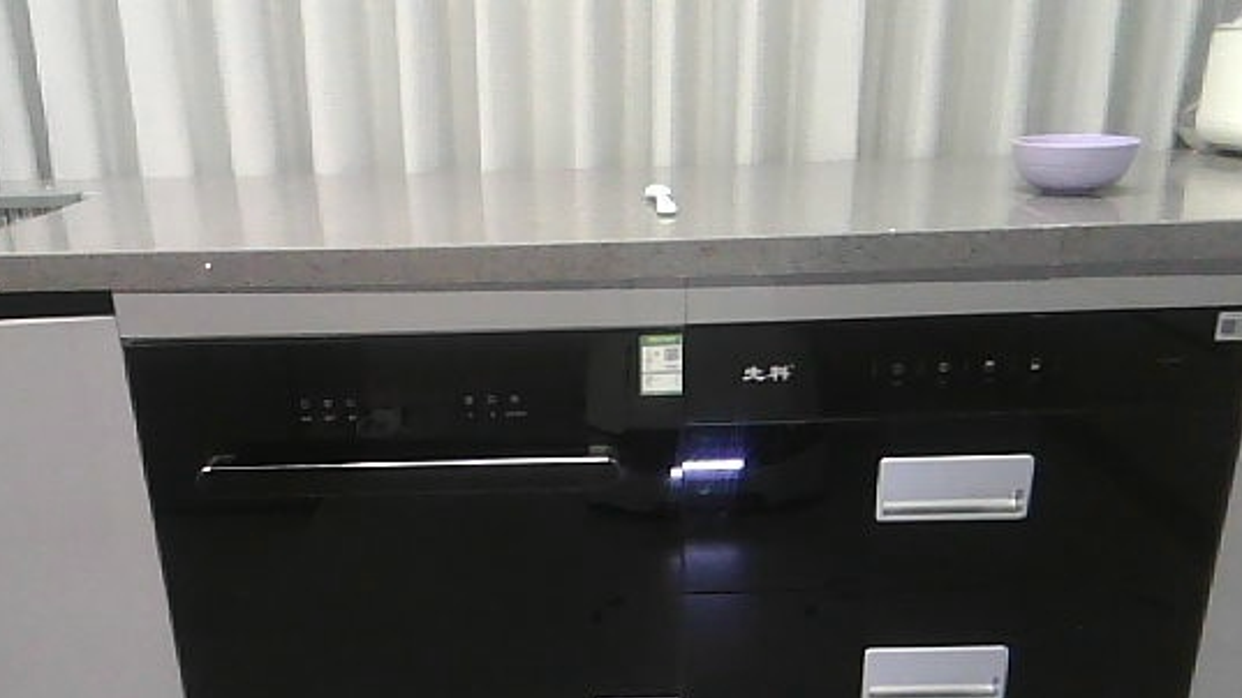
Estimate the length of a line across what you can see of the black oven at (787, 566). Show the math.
Actual span ~ 115.4 cm
Edges: (168, 583), (1213, 556)
Span in pixels = sqrt((1213 - 168)**2 + (583 - 556)**2) = 1045 px
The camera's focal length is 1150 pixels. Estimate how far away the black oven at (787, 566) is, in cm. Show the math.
Depth = focal length * actual span / span in pixels = 1150 * 115.4 / 1045 = 127.0 cm
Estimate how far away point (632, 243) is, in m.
1.132
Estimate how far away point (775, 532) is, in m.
1.265
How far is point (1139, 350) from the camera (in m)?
1.181
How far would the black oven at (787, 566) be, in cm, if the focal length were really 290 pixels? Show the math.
Depth = focal length * actual span / span in pixels = 290 * 115.4 / 1045 = 32.0 cm
